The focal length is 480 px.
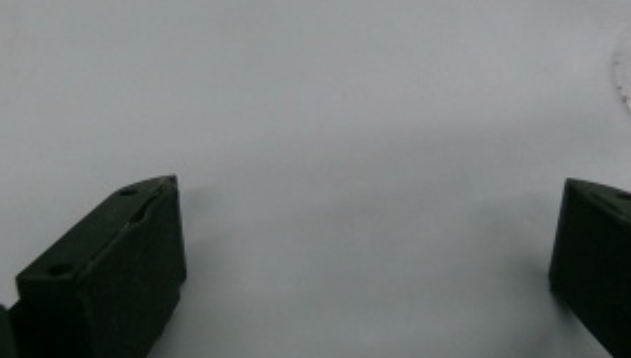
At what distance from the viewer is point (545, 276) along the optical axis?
0.106 m

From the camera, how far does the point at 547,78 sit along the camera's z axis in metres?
0.136

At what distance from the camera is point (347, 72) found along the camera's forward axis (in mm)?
135

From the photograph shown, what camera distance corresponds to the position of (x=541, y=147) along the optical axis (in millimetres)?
127

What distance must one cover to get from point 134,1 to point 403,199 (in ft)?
0.330

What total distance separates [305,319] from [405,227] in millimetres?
32

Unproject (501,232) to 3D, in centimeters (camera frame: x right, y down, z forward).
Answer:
(4.5, 1.3, 11.7)

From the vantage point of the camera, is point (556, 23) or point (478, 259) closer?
point (478, 259)

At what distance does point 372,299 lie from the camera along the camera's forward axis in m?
0.109

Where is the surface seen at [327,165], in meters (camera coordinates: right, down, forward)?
(0.003, -0.003, 0.123)

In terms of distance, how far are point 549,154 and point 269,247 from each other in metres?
0.077

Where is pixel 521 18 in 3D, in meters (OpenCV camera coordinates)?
(0.063, -0.049, 0.146)

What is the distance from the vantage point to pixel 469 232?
117 mm

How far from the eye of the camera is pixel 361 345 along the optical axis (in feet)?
0.341

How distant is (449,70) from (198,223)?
0.081 meters

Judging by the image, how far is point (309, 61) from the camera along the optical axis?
13.7 centimetres

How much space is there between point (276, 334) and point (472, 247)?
1.98 inches

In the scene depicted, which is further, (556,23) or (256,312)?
(556,23)

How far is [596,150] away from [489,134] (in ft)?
0.094

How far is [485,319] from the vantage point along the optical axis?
0.108 metres

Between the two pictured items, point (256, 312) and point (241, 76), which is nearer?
point (256, 312)
